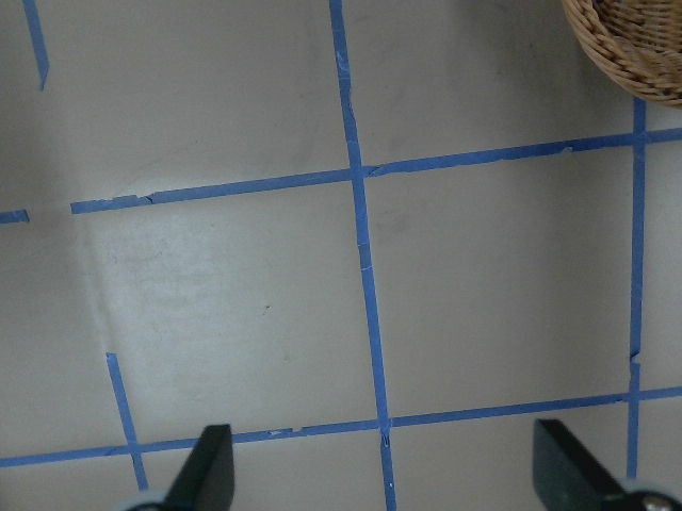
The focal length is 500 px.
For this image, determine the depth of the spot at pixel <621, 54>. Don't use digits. Thirty-three centimetres.
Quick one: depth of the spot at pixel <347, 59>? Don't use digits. Forty centimetres.
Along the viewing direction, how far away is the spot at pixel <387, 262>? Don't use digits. Forty-four centimetres.
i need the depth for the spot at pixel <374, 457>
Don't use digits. Forty-eight centimetres.
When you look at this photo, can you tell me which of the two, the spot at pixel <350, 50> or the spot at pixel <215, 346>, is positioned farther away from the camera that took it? The spot at pixel <215, 346>.
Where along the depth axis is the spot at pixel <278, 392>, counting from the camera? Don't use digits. Forty-seven centimetres.
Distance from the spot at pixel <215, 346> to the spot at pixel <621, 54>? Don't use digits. Thirty-nine centimetres.
